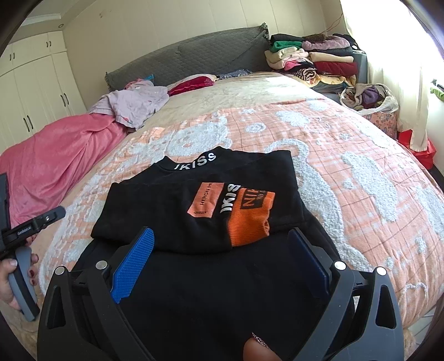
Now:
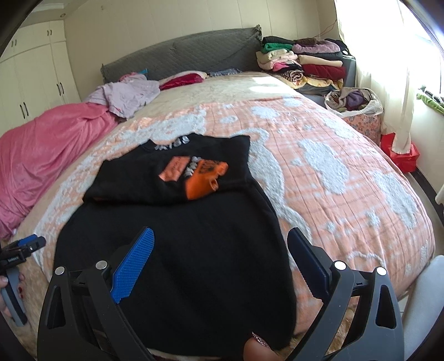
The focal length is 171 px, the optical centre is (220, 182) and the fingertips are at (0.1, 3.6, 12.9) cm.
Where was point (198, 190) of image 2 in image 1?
[246, 235]
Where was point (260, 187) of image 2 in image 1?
[319, 223]
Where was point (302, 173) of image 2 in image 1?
[357, 199]
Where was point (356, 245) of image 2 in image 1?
[408, 278]
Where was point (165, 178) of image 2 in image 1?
[195, 214]
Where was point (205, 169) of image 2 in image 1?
[249, 202]
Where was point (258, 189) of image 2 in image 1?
[318, 228]
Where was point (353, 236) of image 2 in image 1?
[407, 268]
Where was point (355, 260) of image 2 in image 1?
[406, 293]
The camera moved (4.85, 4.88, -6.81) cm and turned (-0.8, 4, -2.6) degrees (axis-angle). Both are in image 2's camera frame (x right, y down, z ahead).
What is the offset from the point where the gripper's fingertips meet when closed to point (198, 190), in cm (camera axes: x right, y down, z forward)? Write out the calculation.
Same point in image 1: (246, 235)
Lens distortion: small
With the camera's turn undone = (246, 235) rotated by (0.8, -4, 2.6) degrees = (231, 233)
Shift in y = 233 - 190 = 43 px
Pixels from centre = 233 - 182 = 51 px
Depth = (focal length * move down - pixels from centre * move ahead) / shift = (171 * 4.88 - 51 * (-6.81)) / 43 = (834.48 - (-347.31)) / 43 = 1181.79 / 43 = 27.5 cm
Right of the camera = (x - centre x) * depth / focal length = (198 - 220) * 27.5 / 171 = -3.5 cm
Down from the camera = (y - centre y) * depth / focal length = (190 - 182) * 27.5 / 171 = 1.3 cm
Offset = (right, down, depth) - fingertips = (-3.5, 1.3, 27.5) - (0.1, 3.6, 12.9) = (-3.6, -2.3, 14.6) cm
Between the fingers? no
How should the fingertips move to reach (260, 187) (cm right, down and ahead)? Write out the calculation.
Same point in image 1: (319, 223)
Lens distortion: too large to triangulate
Estimated depth ~ 25.8 cm
Right of the camera = (x - centre x) * depth / focal length = (260 - 220) * 25.8 / 171 = 6.0 cm
Down from the camera = (y - centre y) * depth / focal length = (187 - 182) * 25.8 / 171 = 0.8 cm
Offset = (right, down, depth) - fingertips = (6.0, 0.8, 25.8) - (0.1, 3.6, 12.9) = (5.9, -2.8, 12.9) cm
Between the fingers? no
